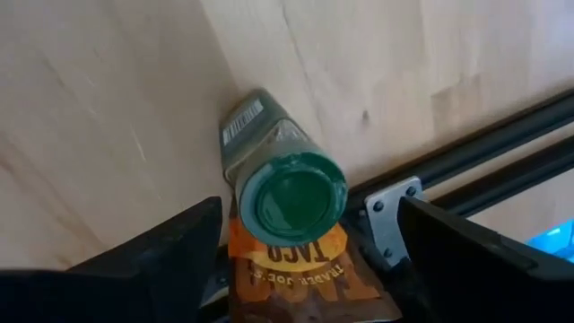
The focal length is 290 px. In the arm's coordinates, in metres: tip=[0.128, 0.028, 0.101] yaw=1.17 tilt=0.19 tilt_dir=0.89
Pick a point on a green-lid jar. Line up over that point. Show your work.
Green-lid jar: at (287, 183)
Where the gripper would land: (308, 196)
Gap right in the image ≈ -0.008 m
Gap up in the image ≈ 0.006 m
Image right, in the arm's axes = (cos(yaw), sin(yaw)) = (cos(1.17), sin(1.17)) = (0.390, 0.921)
Image up, in the arm's axes = (-sin(yaw), cos(yaw)) = (-0.921, 0.390)
Move = gap right × image right + gap up × image up = -0.008 × (0.390, 0.921) + 0.006 × (-0.921, 0.390) = (-0.009, -0.005) m
New position = tip + move = (0.128, 0.028) + (-0.009, -0.005) = (0.119, 0.023) m
Length of the move = √((-0.009)² + (-0.005)²) = 0.010 m
Lined up before moving (within 0.02 m)? 0.010 < 0.02, so yes
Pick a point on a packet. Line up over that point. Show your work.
Packet: at (300, 268)
Where the gripper would land: (308, 196)
Gap right in the image ≈ 0.002 m
Gap up in the image ≈ -0.053 m
Image right, in the arm's axes = (cos(yaw), sin(yaw)) = (cos(1.17), sin(1.17)) = (0.390, 0.921)
Image up, in the arm's axes = (-sin(yaw), cos(yaw)) = (-0.921, 0.390)
Move = gap right × image right + gap up × image up = 0.002 × (0.390, 0.921) + (-0.053) × (-0.921, 0.390) = (0.050, -0.019) m
New position = tip + move = (0.128, 0.028) + (0.050, -0.019) = (0.178, 0.009) m
Length of the move = √(0.050² + (-0.019)²) = 0.053 m
Lined up before moving (within 0.02 m)? 0.053 ≥ 0.02, so no
